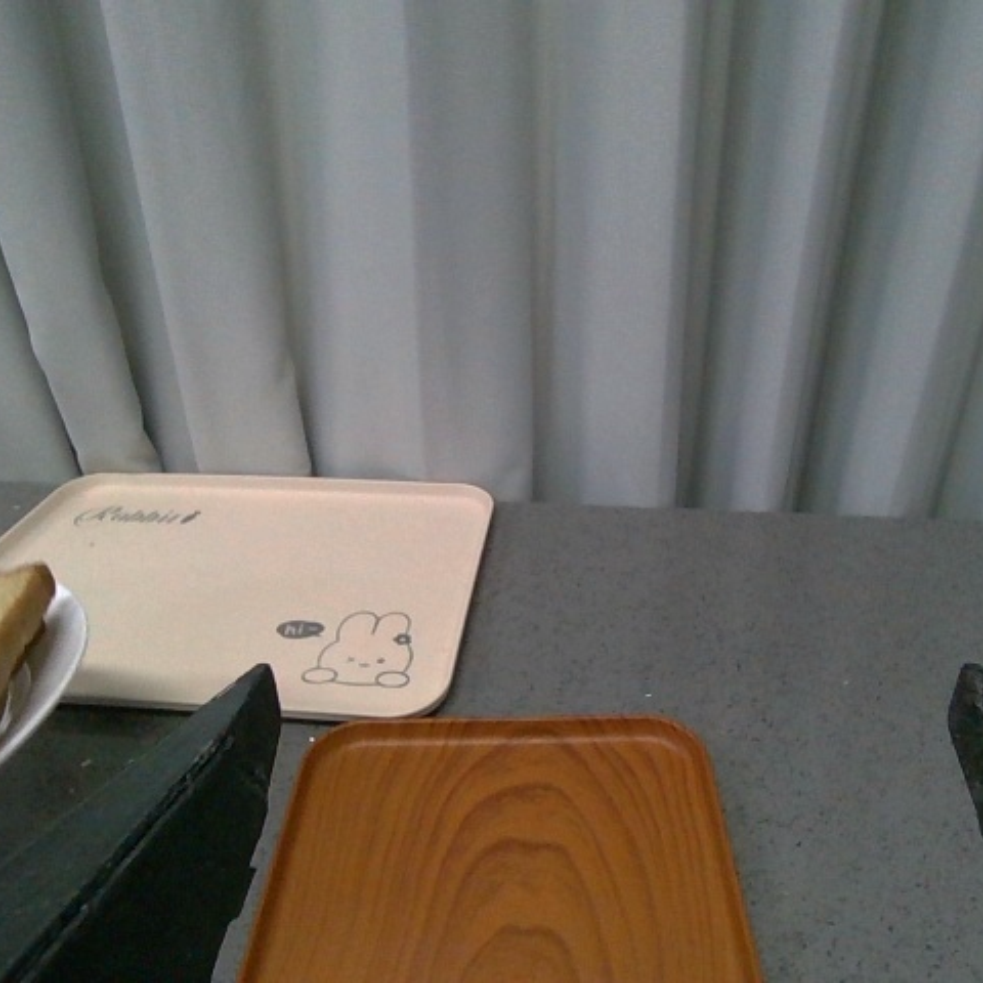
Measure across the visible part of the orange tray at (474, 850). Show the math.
True size: about 22.0 cm
Edge pixels: (277, 849), (730, 849)
Size in the image = 730 - 277 = 453 px
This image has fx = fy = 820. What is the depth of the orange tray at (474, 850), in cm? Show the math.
Depth = focal length * true size / size in the image = 820 * 22.0 / 453 = 39.8 cm
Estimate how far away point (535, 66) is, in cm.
53.5
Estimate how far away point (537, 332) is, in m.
0.634
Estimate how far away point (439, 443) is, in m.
0.670
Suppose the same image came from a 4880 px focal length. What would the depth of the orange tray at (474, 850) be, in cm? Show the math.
Depth = focal length * true size / size in the image = 4880 * 22.0 / 453 = 237.0 cm
